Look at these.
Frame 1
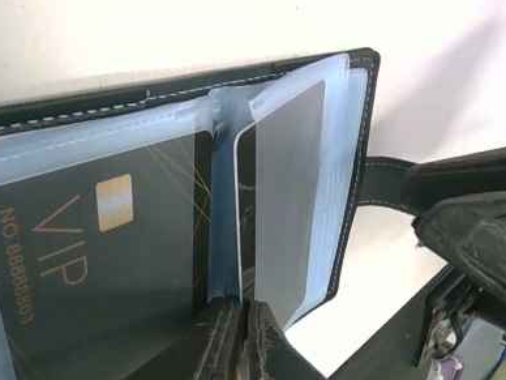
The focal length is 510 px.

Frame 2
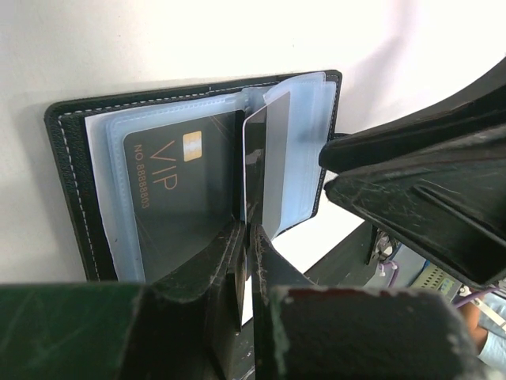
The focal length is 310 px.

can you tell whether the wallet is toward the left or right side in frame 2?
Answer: left
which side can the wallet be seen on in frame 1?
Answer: left
